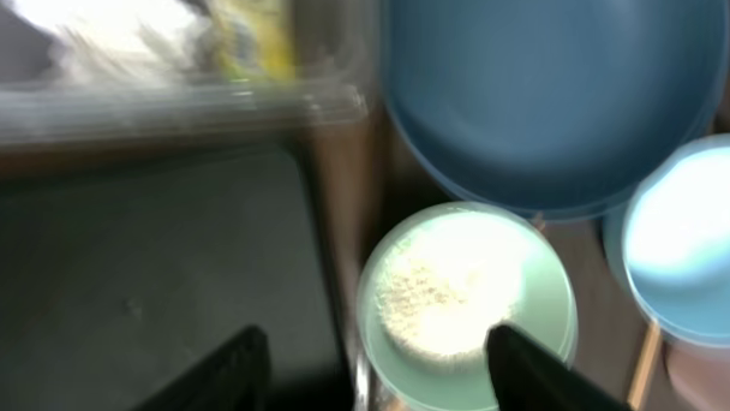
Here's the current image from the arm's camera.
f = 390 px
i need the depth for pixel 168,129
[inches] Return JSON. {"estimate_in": 9.5}
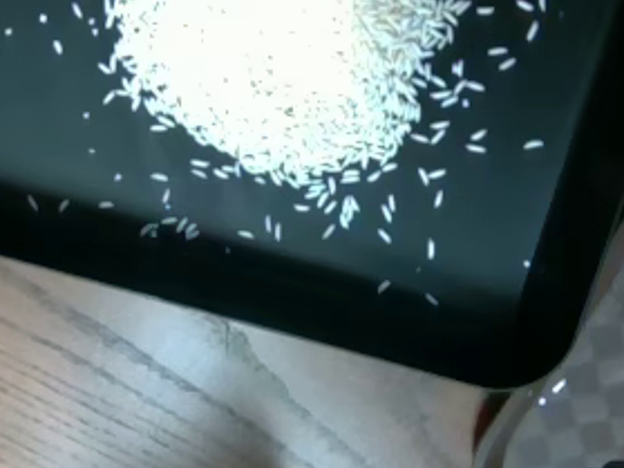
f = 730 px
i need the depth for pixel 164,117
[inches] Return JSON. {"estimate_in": 10.8}
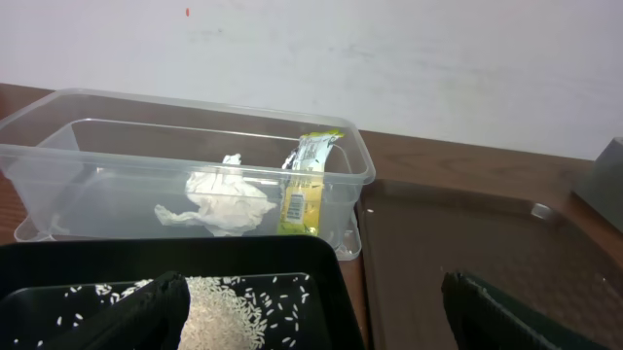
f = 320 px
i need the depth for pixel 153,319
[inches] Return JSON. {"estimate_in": 3.1}
